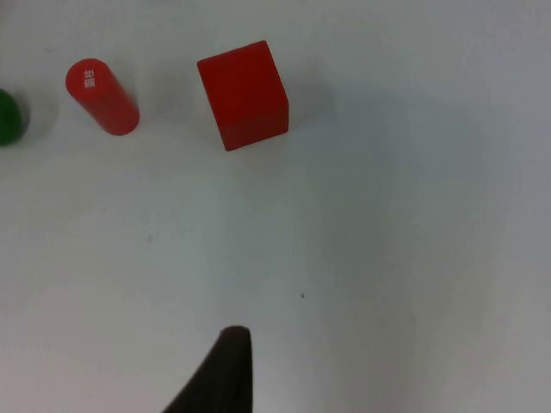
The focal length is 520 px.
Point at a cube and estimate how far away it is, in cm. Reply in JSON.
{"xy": [243, 95], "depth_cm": 33.6}
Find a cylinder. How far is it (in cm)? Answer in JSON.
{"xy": [102, 96], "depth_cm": 33.2}
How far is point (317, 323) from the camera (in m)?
0.350
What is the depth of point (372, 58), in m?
0.399
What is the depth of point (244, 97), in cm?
33.6
